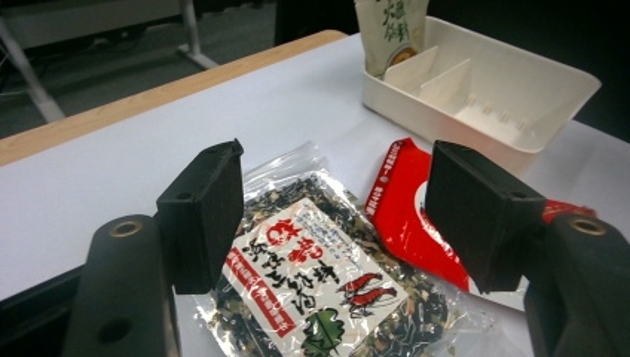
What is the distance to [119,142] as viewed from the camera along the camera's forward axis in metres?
0.347

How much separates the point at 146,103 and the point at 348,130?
0.267m

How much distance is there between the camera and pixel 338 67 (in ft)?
1.703

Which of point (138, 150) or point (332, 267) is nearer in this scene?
point (332, 267)

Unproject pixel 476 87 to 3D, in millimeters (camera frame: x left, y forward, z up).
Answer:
(-224, 445, 127)

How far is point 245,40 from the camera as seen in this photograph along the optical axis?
209.6cm

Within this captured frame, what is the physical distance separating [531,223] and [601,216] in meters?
0.365

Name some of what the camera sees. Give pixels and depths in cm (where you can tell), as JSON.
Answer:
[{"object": "red seasoning packet", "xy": [404, 216], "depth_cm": 28.6}, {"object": "clear seaweed packet", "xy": [312, 283]}, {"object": "white divided tray", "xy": [520, 112], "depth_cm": 42.3}]

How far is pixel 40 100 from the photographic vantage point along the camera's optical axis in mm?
1395

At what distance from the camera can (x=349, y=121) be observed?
41.4 cm

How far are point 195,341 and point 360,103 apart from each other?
34.7cm

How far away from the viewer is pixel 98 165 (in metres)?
0.320

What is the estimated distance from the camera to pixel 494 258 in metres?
0.078

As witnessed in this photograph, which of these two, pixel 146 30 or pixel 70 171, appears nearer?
pixel 70 171

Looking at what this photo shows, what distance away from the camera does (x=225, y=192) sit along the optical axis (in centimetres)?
9.1

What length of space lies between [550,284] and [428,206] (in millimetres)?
47

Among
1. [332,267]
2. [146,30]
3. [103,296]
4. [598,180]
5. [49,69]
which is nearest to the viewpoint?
[103,296]

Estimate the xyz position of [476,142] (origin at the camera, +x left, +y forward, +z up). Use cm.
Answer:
(-17.3, 34.5, 4.0)
